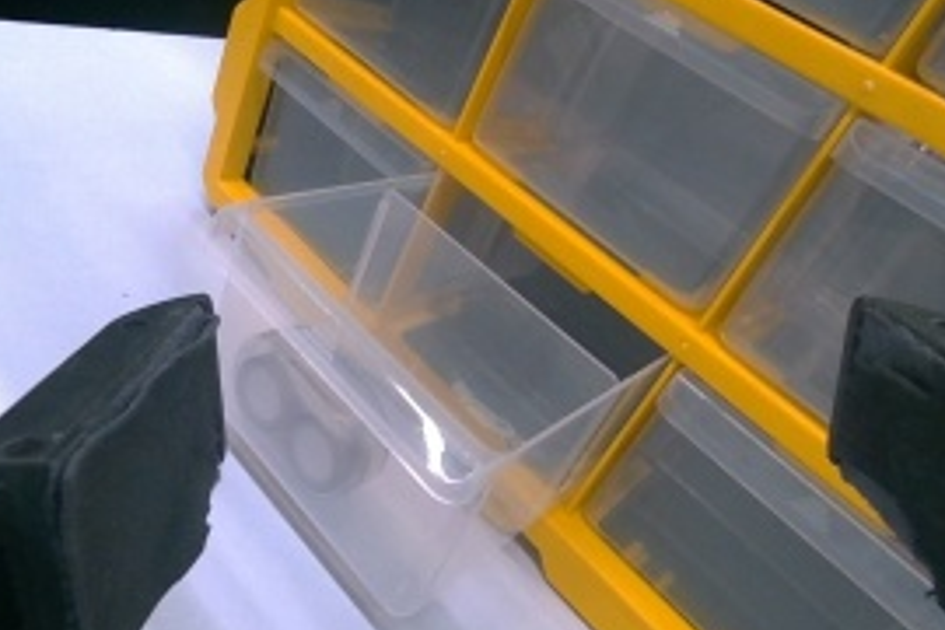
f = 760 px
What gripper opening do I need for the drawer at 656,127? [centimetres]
Probably around 7.9 cm.
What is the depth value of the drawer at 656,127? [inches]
Depth: 10.0 in.
